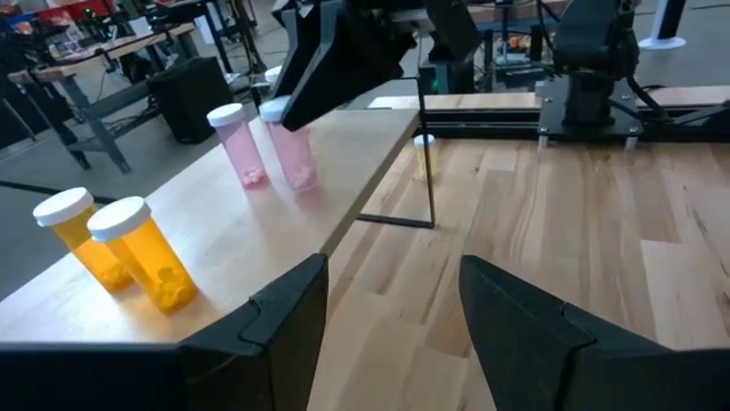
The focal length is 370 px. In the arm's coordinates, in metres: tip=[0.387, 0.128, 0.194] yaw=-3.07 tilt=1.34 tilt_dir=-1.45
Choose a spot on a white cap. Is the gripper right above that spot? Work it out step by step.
White cap: at (122, 216)
Where the gripper would land: below the picture
Error right in the picture ≈ -0.125 m
Error up in the picture ≈ 0.058 m
Picture right, in the arm's axes = (cos(yaw), sin(yaw)) = (cos(-3.07), sin(-3.07)) = (-0.997, -0.072)
Picture up, in the arm's axes = (-sin(yaw), cos(yaw)) = (0.072, -0.997)
Move = error right × picture right + error up × picture up = -0.125 × (-0.997, -0.072) + 0.058 × (0.072, -0.997) = (0.129, -0.049) m
New position = tip + move = (0.387, 0.128) + (0.129, -0.049) = (0.516, 0.079) m
Length of the move = √(0.129² + (-0.049)²) = 0.138 m
Lined up (within 0.02 m)? 0.138 ≥ 0.02, so no
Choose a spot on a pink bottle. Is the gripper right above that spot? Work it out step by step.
Pink bottle: at (226, 118)
Where the gripper would land: below the picture
Error right in the picture ≈ -0.112 m
Error up in the picture ≈ 0.174 m
Picture right, in the arm's axes = (cos(yaw), sin(yaw)) = (cos(-3.07), sin(-3.07)) = (-0.997, -0.072)
Picture up, in the arm's axes = (-sin(yaw), cos(yaw)) = (0.072, -0.997)
Move = error right × picture right + error up × picture up = -0.112 × (-0.997, -0.072) + 0.174 × (0.072, -0.997) = (0.124, -0.165) m
New position = tip + move = (0.387, 0.128) + (0.124, -0.165) = (0.511, -0.037) m
Length of the move = √(0.124² + (-0.165)²) = 0.206 m
Lined up (within 0.02 m)? 0.206 ≥ 0.02, so no
